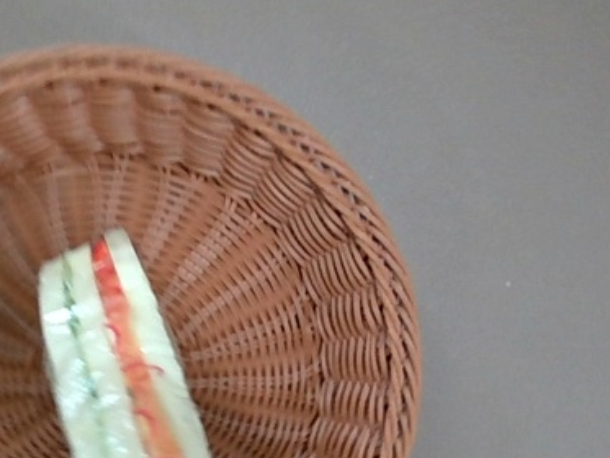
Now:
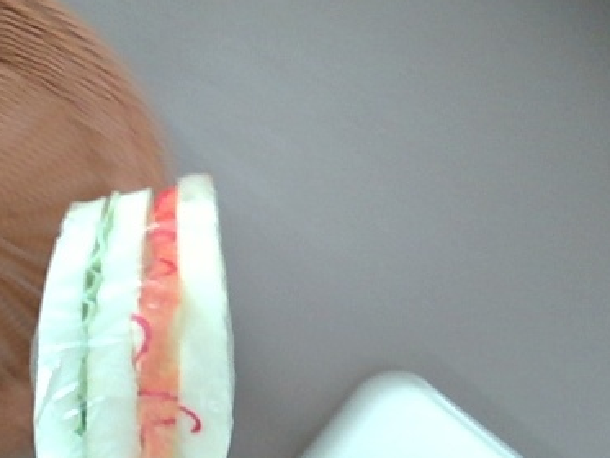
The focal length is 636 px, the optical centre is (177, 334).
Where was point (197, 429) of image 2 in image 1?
moved
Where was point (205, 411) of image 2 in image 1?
moved
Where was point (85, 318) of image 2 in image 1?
moved
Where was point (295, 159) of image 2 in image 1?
[539, 315]
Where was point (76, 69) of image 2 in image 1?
[313, 203]
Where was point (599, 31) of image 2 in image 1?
out of view
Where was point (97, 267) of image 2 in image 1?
moved
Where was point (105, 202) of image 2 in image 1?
moved
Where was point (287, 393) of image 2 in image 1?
out of view
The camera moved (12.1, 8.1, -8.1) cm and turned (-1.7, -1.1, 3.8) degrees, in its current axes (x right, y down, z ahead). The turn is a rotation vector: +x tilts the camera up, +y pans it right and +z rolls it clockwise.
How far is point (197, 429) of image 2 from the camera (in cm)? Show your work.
In image 1: it moved, so can't triangulate
Depth by eye ≈ 13.4 cm
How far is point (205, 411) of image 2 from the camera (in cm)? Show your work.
In image 1: it moved, so can't triangulate
Depth by eye ≈ 13.6 cm
